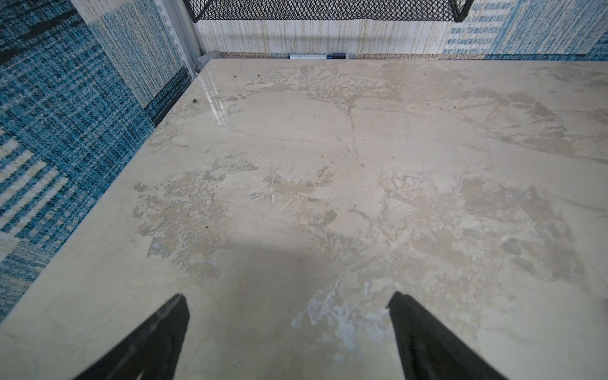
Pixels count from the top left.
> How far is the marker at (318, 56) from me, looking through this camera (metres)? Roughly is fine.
roughly 0.37 m
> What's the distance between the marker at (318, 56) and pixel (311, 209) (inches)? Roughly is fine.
roughly 11 in
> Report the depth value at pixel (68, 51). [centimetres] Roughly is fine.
roughly 24 cm
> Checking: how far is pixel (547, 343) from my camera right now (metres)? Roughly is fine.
roughly 0.13 m
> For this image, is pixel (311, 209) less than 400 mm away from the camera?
yes
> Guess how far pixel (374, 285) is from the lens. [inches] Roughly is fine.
roughly 6 in
